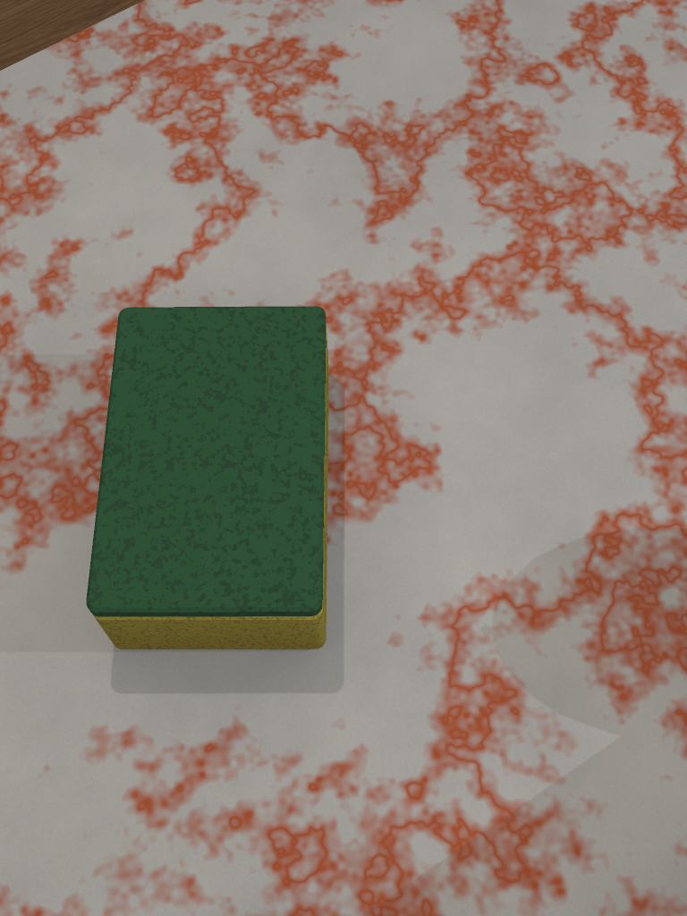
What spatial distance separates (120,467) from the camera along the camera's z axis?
12.69 inches

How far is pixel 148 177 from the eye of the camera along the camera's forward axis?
1.383 feet

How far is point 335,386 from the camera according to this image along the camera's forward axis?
379mm

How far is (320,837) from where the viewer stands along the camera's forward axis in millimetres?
313

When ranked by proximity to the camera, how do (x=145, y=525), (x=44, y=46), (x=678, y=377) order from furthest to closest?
(x=44, y=46), (x=678, y=377), (x=145, y=525)

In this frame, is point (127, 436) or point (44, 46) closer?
point (127, 436)

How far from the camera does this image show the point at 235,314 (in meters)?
0.346

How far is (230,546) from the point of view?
0.311m

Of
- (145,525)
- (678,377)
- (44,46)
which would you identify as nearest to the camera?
(145,525)

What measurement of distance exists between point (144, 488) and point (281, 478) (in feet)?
0.132

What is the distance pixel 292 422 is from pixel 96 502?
0.257 ft

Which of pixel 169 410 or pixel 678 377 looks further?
pixel 678 377

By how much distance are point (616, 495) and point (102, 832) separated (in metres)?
0.192

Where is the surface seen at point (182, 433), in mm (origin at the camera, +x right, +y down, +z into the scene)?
(-49, -7, 327)

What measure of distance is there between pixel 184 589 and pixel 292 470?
0.047 metres

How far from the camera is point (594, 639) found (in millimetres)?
337

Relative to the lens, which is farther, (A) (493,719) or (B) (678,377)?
(B) (678,377)

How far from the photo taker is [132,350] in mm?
340

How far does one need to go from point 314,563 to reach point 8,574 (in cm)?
10.8

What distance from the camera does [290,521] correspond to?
1.030 ft

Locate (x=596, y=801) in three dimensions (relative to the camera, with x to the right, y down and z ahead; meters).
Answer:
(0.073, 0.100, 0.316)

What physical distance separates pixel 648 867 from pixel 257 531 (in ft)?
0.478

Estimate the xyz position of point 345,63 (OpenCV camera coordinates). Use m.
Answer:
(0.001, -0.162, 0.446)
